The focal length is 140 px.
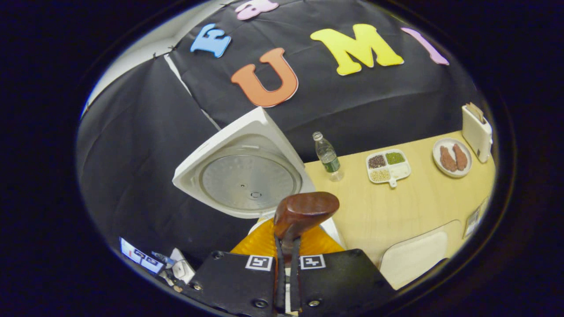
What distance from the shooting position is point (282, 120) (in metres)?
0.71

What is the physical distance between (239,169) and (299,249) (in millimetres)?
172

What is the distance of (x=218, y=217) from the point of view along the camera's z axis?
96.0 cm

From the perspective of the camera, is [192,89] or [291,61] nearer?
[291,61]

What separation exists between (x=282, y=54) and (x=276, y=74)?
0.421 feet

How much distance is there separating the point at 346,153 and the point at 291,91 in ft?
1.51

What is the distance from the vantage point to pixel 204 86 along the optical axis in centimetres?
59.3

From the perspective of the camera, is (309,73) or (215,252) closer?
(215,252)

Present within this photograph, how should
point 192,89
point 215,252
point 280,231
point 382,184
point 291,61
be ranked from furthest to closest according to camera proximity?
1. point 192,89
2. point 291,61
3. point 382,184
4. point 280,231
5. point 215,252

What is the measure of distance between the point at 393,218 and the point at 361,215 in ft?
0.36

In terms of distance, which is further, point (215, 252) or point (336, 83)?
point (336, 83)

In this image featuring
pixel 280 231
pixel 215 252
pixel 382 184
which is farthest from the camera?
pixel 382 184

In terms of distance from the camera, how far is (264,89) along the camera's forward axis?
2.030ft

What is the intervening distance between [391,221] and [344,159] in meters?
0.41

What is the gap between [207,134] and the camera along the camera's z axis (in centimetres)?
66.2

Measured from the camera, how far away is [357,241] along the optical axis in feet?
0.98

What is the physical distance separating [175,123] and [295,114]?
0.67 metres

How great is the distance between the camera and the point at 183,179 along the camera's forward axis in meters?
0.21

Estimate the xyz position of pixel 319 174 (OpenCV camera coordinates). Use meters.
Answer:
(0.170, 0.069, 0.647)

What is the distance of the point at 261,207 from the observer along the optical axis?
0.985 ft

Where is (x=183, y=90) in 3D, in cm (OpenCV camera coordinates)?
(-52.1, -41.8, 50.5)

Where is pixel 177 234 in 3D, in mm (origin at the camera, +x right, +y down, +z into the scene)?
(-748, 592, 653)

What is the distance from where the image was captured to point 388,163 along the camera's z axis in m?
0.44
